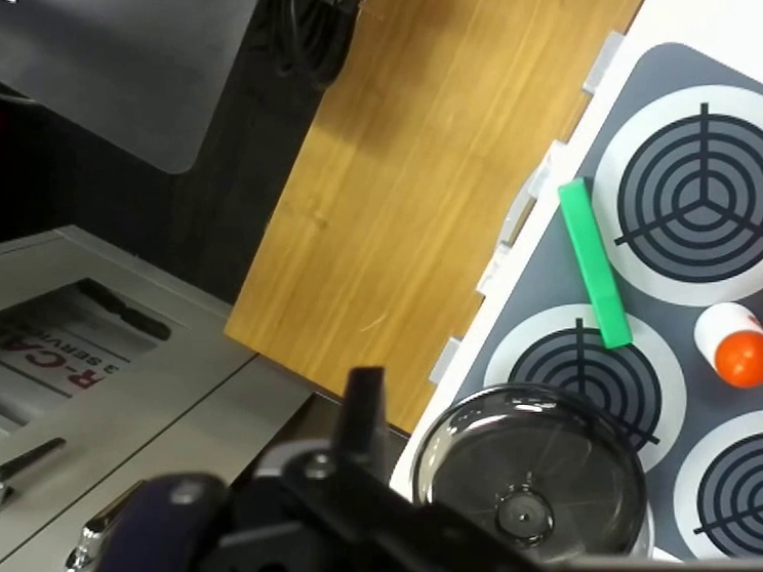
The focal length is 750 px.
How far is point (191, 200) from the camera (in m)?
1.349
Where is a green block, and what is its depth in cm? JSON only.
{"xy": [595, 264], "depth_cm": 39.5}
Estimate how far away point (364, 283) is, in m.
0.989
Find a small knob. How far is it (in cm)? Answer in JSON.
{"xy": [525, 516], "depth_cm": 36.5}
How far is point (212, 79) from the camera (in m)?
0.519
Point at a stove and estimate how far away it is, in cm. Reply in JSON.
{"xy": [707, 403], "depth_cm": 43.1}
